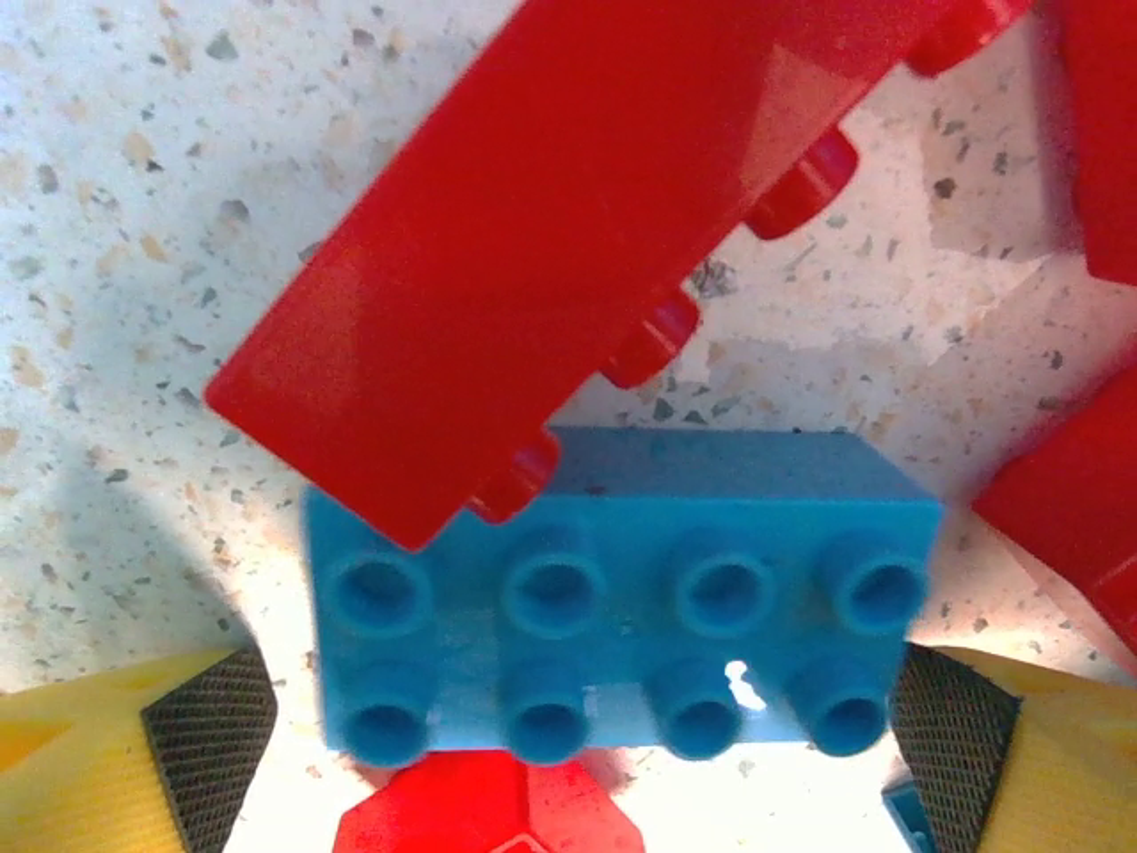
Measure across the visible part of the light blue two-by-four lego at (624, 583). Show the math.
True span ≈ 3.6 cm
Opposite edges: (620, 429), (629, 745)
Span in the image = sqrt((629 - 620)^2 + (745 - 429)^2) = 316 px
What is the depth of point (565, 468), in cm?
7.2
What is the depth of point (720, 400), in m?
0.083
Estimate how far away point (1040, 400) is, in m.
0.087
